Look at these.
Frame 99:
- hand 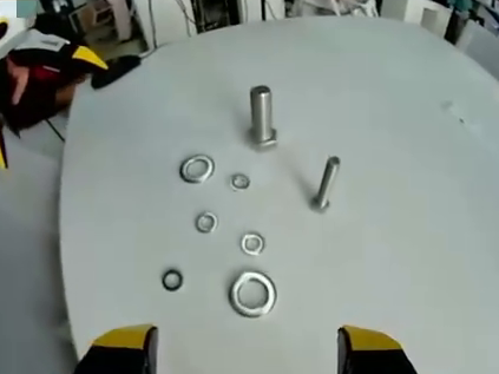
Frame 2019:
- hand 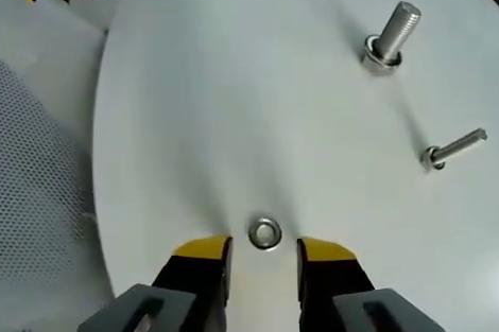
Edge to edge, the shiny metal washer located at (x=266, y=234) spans 20 millimeters.
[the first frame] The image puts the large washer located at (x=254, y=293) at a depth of 183 millimeters.
